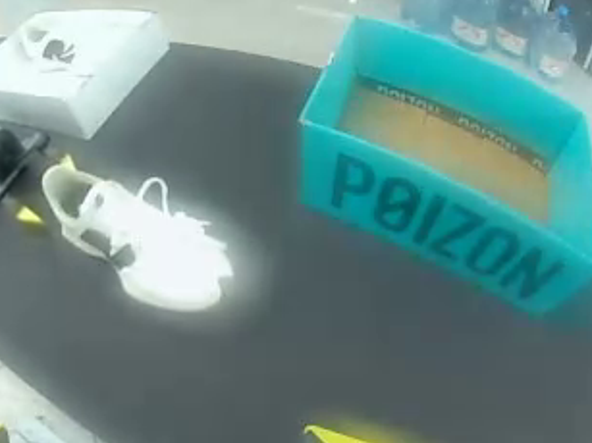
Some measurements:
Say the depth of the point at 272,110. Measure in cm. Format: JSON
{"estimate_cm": 68.0}
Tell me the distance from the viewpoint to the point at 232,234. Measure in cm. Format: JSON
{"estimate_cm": 55.2}
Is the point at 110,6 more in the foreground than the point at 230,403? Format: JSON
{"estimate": false}
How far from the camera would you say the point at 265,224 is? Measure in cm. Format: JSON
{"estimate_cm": 56.2}
